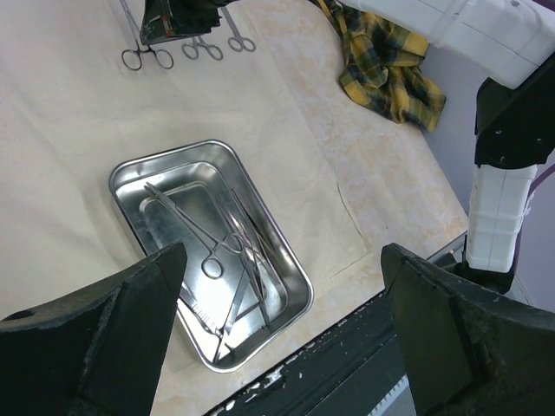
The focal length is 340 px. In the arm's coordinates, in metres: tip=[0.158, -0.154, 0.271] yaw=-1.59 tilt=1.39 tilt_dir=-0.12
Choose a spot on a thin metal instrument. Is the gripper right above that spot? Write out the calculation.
Thin metal instrument: at (170, 65)
Going straight down, the gripper lands at: (160, 328)
Offset right in the image ≈ -0.051 m (measured parallel to the ground, though from here the point appears right of the landing spot)
Offset up in the image ≈ 0.353 m
Image right, in the arm's axes = (cos(yaw), sin(yaw)) = (cos(-1.59), sin(-1.59)) = (-0.019, -1.000)
Image up, in the arm's axes = (-sin(yaw), cos(yaw)) = (1.000, -0.019)
Move = offset right × image right + offset up × image up = -0.051 × (-0.019, -1.000) + 0.353 × (1.000, -0.019) = (0.354, 0.044) m
Goal = tip + move = (0.158, -0.154) + (0.354, 0.044) = (0.512, -0.110) m
Distance to move = √(0.354² + 0.044²) = 0.357 m
Lined up (within 0.02 m)? 0.357 ≥ 0.02, so no
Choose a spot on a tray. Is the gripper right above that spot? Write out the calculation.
Tray: at (199, 173)
Going straight down, the gripper lands at: (160, 328)
Offset right in the image ≈ 0.015 m
Offset up in the image ≈ 0.193 m
Image right, in the arm's axes = (cos(yaw), sin(yaw)) = (cos(-1.59), sin(-1.59)) = (-0.019, -1.000)
Image up, in the arm's axes = (-sin(yaw), cos(yaw)) = (1.000, -0.019)
Move = offset right × image right + offset up × image up = 0.015 × (-0.019, -1.000) + 0.193 × (1.000, -0.019) = (0.193, -0.019) m
Goal = tip + move = (0.158, -0.154) + (0.193, -0.019) = (0.351, -0.173) m
Distance to move = √(0.193² + (-0.019)²) = 0.194 m
Lined up (within 0.02 m)? 0.194 ≥ 0.02, so no
